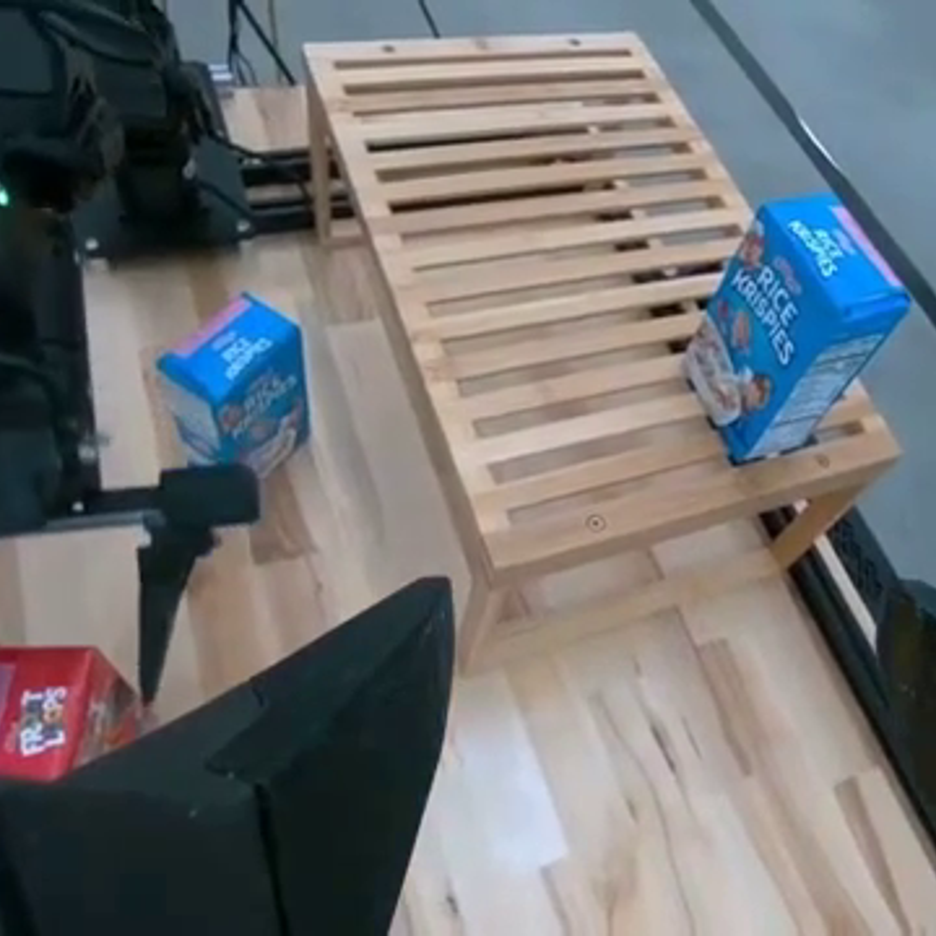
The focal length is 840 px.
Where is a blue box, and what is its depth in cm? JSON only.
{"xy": [809, 302], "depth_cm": 37.9}
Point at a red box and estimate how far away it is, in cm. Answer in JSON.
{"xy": [58, 713], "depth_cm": 36.4}
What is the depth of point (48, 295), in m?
0.327
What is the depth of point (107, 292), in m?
0.630
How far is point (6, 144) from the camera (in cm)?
33.5
